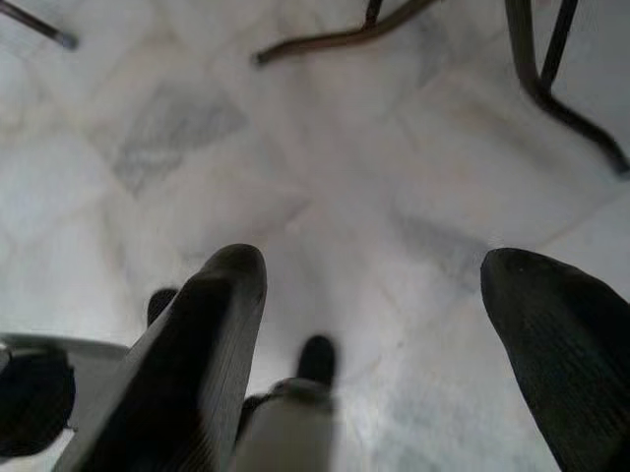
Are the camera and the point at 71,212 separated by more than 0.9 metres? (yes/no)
No.
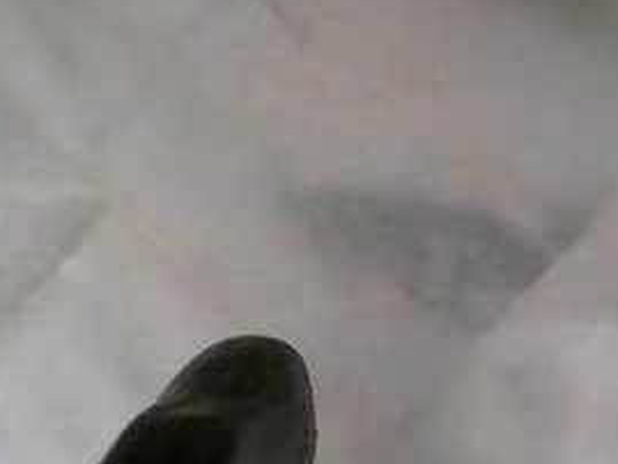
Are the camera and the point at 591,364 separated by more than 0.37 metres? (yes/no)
Yes.
